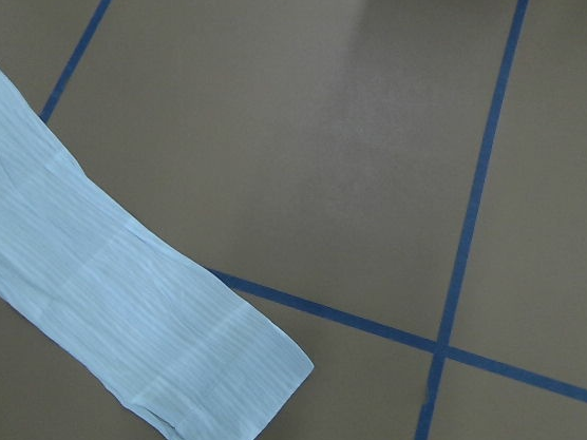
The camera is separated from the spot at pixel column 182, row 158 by four hundred forty-three millimetres.
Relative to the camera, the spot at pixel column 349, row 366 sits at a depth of three hundred ninety-three millimetres.
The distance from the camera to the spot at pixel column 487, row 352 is three hundred ninety-eight millimetres.
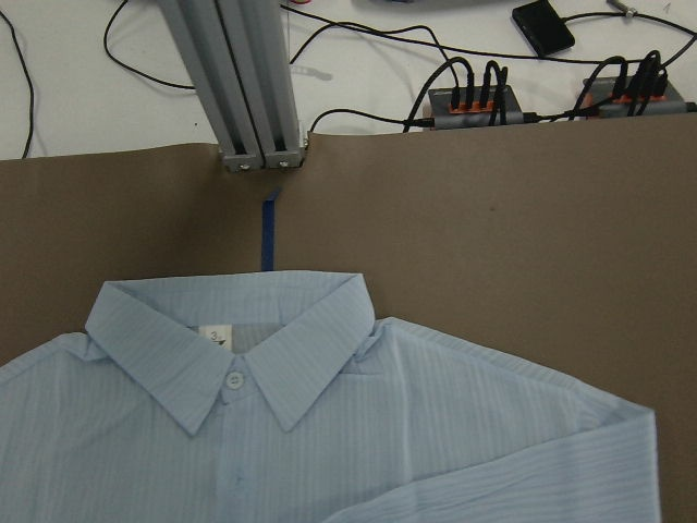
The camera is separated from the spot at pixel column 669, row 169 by four hundred twenty-four millimetres.
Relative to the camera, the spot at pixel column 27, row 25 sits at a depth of six hundred thirty-one millimetres.
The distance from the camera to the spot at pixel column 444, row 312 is three hundred eighty-seven millimetres.
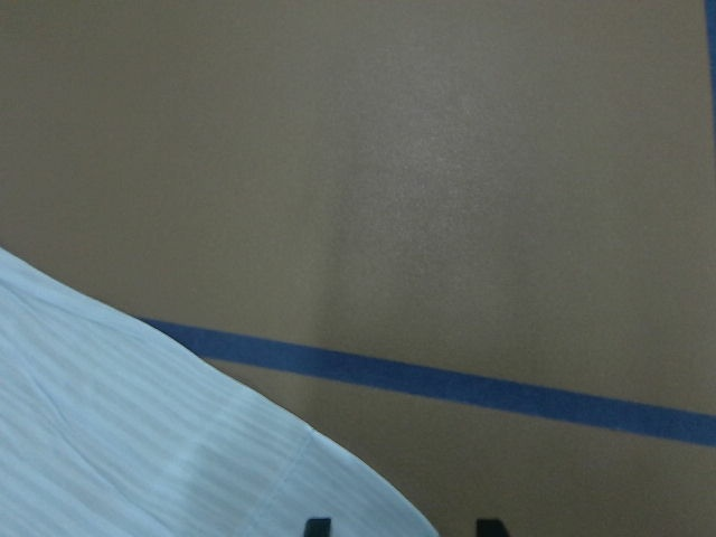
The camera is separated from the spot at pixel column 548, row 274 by one hundred eighty-six millimetres.
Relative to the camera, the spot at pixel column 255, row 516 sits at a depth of one hundred fifty-nine millimetres.
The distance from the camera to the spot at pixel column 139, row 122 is two hundred fourteen millimetres.
